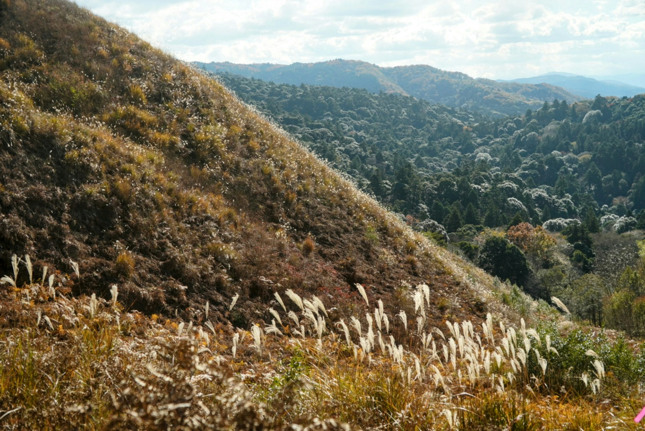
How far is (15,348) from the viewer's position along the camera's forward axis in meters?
3.28

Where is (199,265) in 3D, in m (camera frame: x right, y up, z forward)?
(-2.30, -0.93, 8.08)

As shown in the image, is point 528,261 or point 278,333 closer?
point 278,333

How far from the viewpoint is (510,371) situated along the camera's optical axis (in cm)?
467

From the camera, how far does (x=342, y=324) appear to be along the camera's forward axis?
4062 millimetres

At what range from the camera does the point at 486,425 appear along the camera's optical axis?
10.6 ft

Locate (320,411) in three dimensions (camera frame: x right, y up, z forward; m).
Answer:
(-0.01, -1.47, 3.25)

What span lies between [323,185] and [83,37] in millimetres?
8600

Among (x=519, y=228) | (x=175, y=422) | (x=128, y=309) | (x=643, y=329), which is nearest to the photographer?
(x=175, y=422)

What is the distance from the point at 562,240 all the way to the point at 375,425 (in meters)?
60.2

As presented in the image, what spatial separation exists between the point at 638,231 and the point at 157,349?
2700 inches

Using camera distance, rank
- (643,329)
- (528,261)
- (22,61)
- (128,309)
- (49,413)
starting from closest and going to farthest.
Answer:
(49,413) < (128,309) < (22,61) < (643,329) < (528,261)

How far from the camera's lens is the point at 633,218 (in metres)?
63.8

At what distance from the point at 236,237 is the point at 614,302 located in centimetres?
2464

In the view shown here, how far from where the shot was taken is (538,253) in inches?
1961

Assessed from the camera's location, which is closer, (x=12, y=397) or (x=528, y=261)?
(x=12, y=397)

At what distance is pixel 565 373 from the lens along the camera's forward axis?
496cm

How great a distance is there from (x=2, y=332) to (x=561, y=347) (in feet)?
20.6

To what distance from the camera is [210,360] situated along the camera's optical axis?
13.3ft

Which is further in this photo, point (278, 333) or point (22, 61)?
point (22, 61)

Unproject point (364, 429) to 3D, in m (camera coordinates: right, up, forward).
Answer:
(0.30, -1.54, 3.13)

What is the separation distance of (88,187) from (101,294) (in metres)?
2.55

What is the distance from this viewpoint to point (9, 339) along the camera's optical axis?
3350 mm
